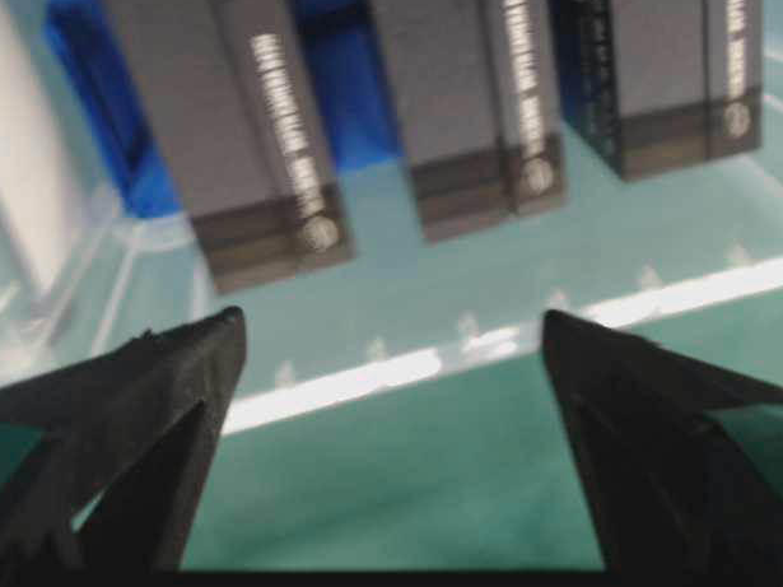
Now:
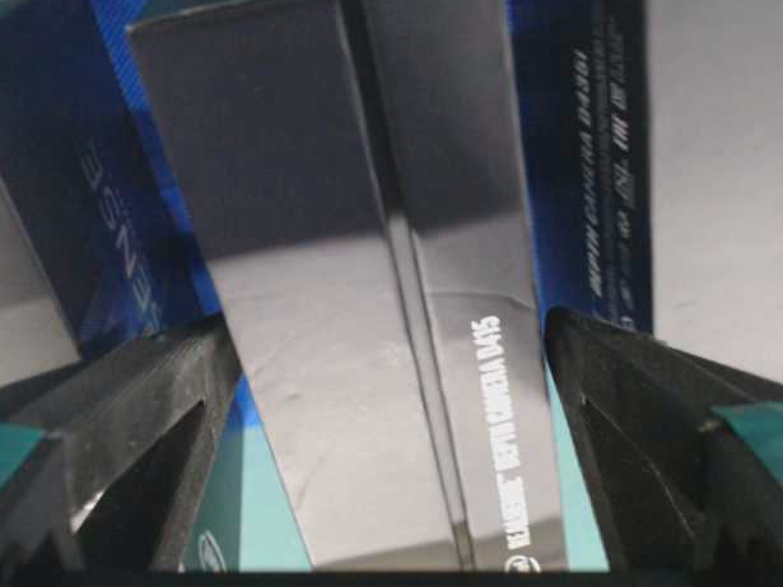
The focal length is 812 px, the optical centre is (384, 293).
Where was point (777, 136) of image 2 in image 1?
out of view
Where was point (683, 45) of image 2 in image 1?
out of view
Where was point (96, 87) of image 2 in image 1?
out of view
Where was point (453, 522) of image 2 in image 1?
[491, 135]
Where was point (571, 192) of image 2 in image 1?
out of view
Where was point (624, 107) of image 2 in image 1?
out of view
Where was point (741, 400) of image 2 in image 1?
on the gripper
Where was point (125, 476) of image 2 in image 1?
on the gripper
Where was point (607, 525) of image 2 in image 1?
on the gripper
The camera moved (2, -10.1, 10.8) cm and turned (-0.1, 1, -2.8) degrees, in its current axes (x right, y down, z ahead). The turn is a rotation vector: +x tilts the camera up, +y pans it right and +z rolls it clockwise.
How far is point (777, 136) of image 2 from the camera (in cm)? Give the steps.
In image 1: out of view, so can't triangulate
Estimated depth ≈ 13.5 cm
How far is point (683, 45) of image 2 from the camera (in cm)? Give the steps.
In image 1: out of view, so can't triangulate
Estimated depth ≈ 12.6 cm
